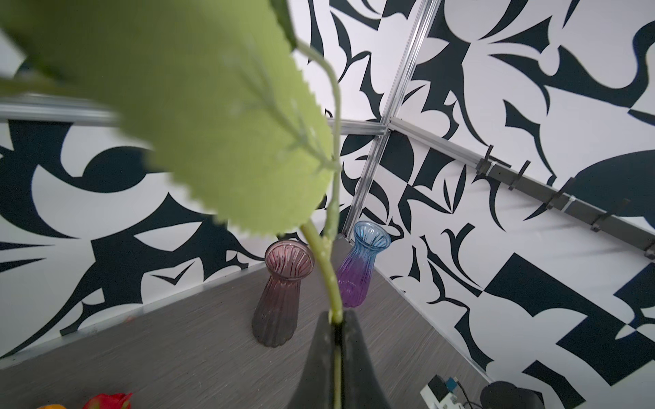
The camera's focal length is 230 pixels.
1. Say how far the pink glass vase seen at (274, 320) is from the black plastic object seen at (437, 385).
0.324 m
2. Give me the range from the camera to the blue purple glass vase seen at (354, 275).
0.619 m
